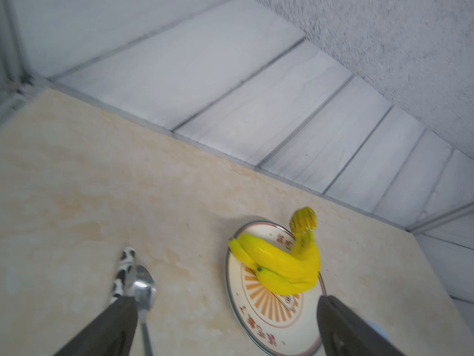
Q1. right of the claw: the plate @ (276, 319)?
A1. Yes

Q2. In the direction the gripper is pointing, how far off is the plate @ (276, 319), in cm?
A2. 12.1

